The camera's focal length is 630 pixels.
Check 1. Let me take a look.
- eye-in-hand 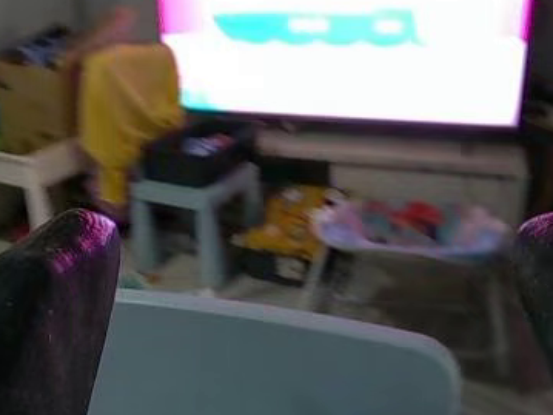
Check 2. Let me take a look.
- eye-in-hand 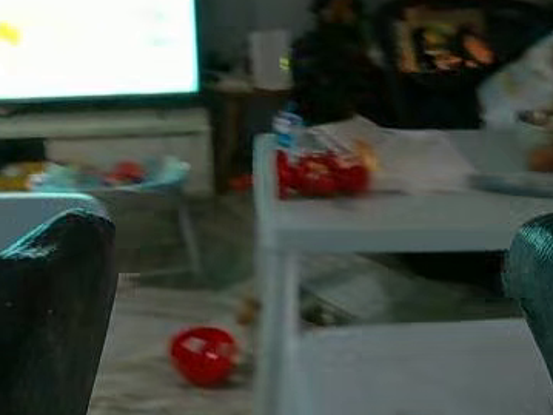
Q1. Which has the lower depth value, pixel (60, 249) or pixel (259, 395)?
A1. pixel (60, 249)

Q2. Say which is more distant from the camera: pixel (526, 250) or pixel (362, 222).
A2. pixel (362, 222)

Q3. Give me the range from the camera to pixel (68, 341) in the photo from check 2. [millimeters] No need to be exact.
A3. 78

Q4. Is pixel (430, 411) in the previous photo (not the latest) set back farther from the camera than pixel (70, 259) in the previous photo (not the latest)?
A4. yep

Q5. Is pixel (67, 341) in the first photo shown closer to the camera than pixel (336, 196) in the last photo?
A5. yep

